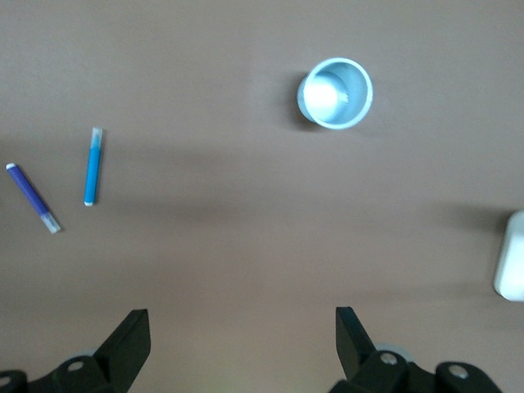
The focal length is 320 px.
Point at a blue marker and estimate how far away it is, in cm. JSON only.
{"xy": [92, 179], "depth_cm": 52.1}
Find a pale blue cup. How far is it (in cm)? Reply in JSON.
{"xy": [336, 92], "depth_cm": 50.1}
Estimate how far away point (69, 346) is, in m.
0.611
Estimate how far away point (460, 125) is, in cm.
51.5
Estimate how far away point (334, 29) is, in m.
0.480
